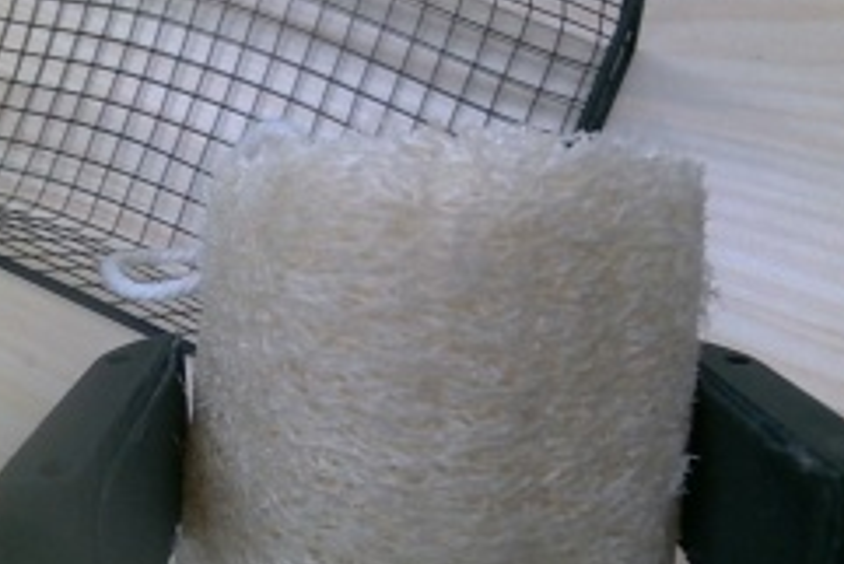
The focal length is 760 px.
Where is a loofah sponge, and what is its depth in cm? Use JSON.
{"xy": [450, 446], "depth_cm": 7.0}
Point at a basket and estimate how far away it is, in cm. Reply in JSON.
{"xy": [134, 78], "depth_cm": 31.0}
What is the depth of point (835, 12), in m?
0.239
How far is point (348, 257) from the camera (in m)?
0.068
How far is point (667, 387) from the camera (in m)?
0.076
